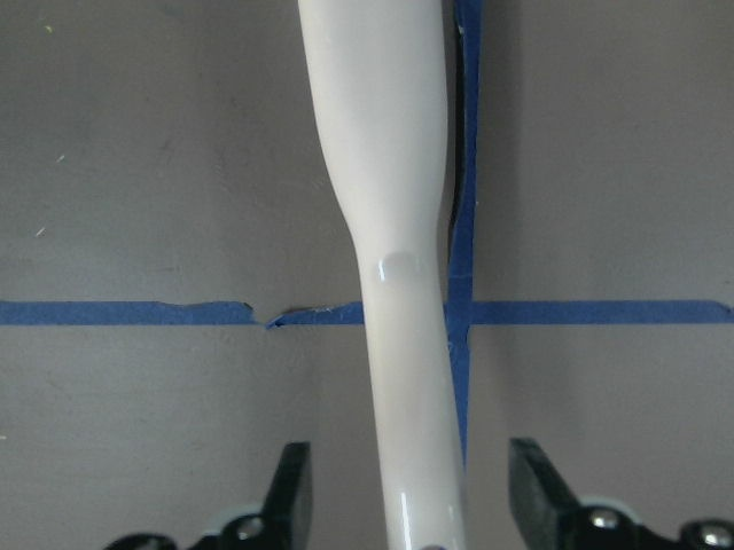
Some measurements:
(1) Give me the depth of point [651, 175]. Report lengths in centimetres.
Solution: 20.1 centimeters.
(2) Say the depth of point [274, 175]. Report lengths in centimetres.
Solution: 20.3 centimeters.
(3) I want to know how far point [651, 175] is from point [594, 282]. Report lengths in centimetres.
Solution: 4.5 centimeters.
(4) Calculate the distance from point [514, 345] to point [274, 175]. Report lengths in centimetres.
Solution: 11.7 centimeters.
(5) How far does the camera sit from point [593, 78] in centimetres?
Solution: 19.4 centimeters.
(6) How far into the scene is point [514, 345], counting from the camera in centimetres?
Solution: 21.6 centimeters.
